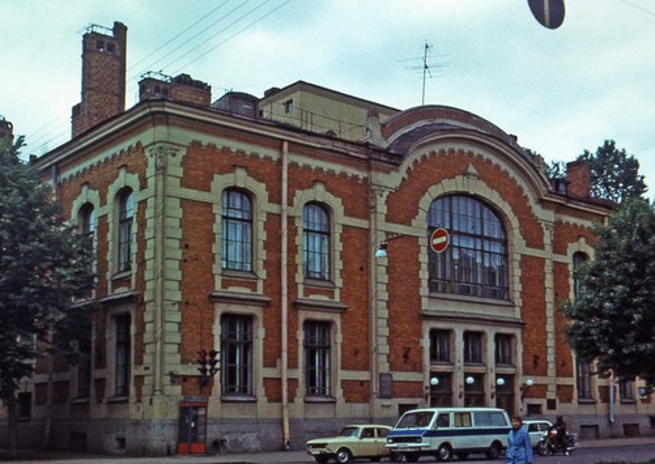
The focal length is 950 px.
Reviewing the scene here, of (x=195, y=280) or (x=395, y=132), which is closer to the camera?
(x=195, y=280)

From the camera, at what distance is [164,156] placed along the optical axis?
33.4 metres

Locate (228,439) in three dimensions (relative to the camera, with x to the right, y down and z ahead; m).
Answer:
(-3.47, 7.26, 33.06)

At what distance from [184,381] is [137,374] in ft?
5.72

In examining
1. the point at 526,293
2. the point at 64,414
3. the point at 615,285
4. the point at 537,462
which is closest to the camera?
the point at 615,285

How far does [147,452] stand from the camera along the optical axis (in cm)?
3172

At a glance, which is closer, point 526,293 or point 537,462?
point 537,462

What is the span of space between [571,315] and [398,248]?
1498 centimetres

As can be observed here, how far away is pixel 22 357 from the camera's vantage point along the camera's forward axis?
103 ft

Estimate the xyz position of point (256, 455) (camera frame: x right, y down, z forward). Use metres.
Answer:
(-2.40, 7.59, 32.14)

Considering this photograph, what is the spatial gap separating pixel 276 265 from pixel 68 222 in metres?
7.83

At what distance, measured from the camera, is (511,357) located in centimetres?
4381

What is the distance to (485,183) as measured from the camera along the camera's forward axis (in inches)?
1726

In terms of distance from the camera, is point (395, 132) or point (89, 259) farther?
point (395, 132)

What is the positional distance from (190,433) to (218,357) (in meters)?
3.09

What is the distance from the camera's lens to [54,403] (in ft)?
125

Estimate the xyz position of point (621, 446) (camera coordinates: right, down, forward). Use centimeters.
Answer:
(1223, 892, 3977)

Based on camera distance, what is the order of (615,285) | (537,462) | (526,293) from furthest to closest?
(526,293) > (537,462) > (615,285)

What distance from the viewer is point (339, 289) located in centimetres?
3756

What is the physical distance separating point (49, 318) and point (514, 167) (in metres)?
23.4

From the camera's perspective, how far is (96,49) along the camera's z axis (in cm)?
4156

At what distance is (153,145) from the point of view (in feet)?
110

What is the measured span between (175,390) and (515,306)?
18409 millimetres
